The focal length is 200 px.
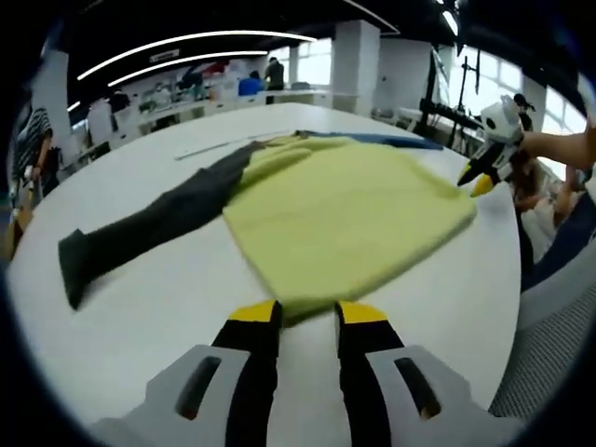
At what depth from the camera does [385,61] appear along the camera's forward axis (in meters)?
3.28

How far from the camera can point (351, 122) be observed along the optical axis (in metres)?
0.63

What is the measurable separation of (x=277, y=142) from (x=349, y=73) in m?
4.16

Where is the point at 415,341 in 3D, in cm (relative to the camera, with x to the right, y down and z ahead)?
(7.6, 8.4, 10.2)

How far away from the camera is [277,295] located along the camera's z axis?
12.6cm

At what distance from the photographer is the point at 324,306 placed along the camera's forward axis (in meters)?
0.13

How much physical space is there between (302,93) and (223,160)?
2.77 meters

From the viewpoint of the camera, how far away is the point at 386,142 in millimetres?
424

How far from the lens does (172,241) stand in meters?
0.17

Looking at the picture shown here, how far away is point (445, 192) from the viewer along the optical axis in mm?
251

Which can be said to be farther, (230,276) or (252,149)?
(252,149)

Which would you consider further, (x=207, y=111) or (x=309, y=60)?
(x=309, y=60)

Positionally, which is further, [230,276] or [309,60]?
[309,60]

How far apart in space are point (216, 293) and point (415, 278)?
16.1 cm

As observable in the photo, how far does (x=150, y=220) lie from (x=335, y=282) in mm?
196

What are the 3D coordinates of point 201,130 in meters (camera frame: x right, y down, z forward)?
(-0.345, -0.294, 0.538)

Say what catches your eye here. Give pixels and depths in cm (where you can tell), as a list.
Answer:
- white table (158, 307): 11.1 cm
- grey mesh chair (559, 354)

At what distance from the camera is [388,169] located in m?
0.31
